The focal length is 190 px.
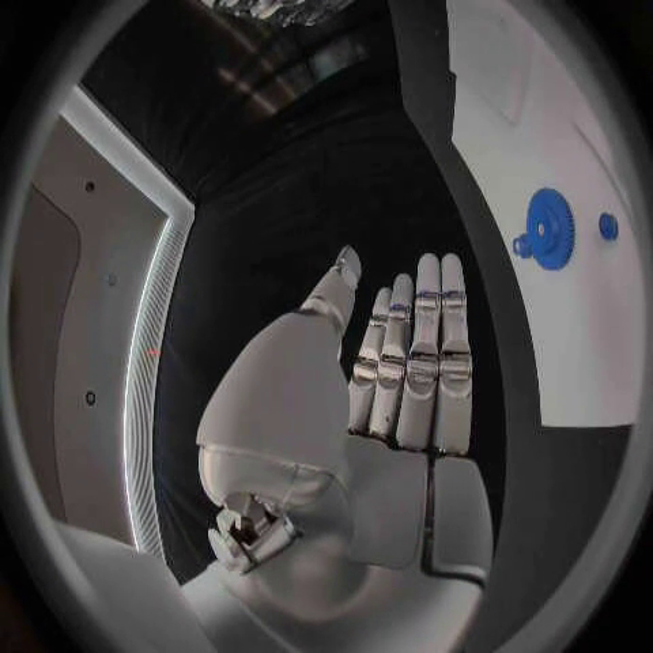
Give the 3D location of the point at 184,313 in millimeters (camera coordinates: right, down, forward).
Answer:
(-908, -66, 942)

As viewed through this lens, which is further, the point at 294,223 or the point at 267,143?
the point at 267,143

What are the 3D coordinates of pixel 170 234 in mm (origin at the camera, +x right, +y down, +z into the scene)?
(-1238, -573, 1054)

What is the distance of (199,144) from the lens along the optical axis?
86.7cm

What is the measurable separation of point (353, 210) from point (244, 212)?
0.66 metres

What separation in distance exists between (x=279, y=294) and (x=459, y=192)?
642mm

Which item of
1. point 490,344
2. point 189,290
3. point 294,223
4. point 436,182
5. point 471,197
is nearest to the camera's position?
point 471,197

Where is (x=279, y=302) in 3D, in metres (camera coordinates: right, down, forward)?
(-0.198, -0.076, 0.708)

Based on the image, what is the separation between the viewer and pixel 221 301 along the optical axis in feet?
2.73

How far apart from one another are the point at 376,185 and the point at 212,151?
1184mm

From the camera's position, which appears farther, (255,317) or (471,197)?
(255,317)

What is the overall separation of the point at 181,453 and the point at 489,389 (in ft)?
4.49

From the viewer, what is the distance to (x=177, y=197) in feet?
3.49

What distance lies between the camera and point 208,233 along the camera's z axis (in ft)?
3.42

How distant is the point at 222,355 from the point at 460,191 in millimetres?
931

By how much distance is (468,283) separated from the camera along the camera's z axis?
1.609 ft

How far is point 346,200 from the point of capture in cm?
72.0

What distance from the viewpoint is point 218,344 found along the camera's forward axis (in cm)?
77.3

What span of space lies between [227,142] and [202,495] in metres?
1.71

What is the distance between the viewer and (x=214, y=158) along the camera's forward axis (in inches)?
38.68

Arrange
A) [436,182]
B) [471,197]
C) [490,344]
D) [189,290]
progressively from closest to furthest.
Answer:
1. [471,197]
2. [490,344]
3. [436,182]
4. [189,290]

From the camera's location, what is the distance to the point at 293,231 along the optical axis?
0.77 metres

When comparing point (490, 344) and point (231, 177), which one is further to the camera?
point (231, 177)
